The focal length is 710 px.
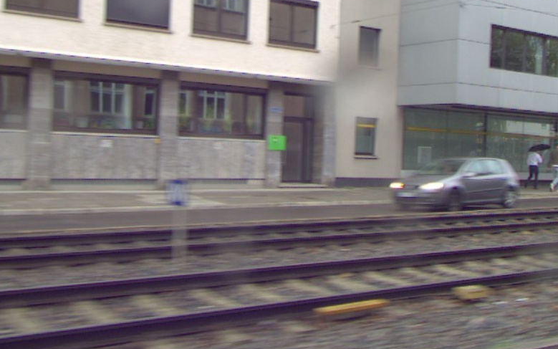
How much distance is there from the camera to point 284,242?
1077 cm

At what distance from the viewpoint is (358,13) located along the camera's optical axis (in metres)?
26.8

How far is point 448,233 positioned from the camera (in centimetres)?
1306

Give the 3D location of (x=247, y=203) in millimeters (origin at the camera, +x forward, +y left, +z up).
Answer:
(19054, 873, -739)

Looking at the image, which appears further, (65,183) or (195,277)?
(65,183)

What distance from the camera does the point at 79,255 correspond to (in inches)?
343

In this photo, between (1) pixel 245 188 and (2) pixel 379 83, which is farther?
(2) pixel 379 83

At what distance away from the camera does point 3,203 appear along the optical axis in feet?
51.5

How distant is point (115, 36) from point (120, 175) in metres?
4.06

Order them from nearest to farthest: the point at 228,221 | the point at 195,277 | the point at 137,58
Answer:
the point at 195,277 < the point at 228,221 < the point at 137,58

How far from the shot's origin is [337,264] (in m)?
8.89

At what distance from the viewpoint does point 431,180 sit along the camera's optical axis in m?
19.3

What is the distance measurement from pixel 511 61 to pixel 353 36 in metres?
10.2

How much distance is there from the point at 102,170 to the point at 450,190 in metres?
10.1

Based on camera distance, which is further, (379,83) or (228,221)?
(379,83)

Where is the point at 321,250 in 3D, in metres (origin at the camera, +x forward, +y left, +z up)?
(10.01, -0.58, -1.02)

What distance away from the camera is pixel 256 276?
8.14 metres

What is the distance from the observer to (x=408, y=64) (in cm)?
2751

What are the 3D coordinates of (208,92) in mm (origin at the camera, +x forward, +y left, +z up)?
(26006, 2642, 2913)

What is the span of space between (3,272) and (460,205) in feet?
40.4

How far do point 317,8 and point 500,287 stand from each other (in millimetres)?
18939

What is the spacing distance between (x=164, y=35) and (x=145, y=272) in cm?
1516

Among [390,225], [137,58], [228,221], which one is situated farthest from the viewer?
[137,58]
